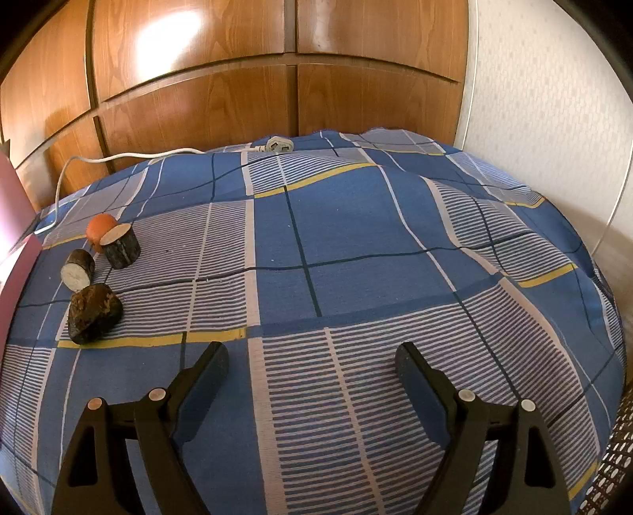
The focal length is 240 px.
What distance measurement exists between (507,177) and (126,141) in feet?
2.259

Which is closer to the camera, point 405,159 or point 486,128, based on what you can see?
point 405,159

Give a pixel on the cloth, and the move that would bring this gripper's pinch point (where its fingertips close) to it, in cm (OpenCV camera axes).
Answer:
[340, 222], offset (2.3, -7.9, 6.3)

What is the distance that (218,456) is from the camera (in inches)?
2.95

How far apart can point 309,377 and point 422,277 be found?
0.321ft

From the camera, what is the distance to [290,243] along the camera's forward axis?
0.173m

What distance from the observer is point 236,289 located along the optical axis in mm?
142

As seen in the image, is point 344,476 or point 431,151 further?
point 431,151

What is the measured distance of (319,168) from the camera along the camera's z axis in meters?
0.218

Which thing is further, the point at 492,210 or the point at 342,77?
the point at 342,77

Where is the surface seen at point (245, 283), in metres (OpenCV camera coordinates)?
(-0.040, 0.004, 0.145)

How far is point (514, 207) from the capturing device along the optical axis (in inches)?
9.48

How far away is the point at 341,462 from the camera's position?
0.075 metres

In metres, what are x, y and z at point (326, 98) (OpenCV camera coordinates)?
(0.027, -0.313, 0.347)

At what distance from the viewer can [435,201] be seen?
187 mm

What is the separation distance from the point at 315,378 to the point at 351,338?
0.095 feet

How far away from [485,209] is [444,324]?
0.416 ft

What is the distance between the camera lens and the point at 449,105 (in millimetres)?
370
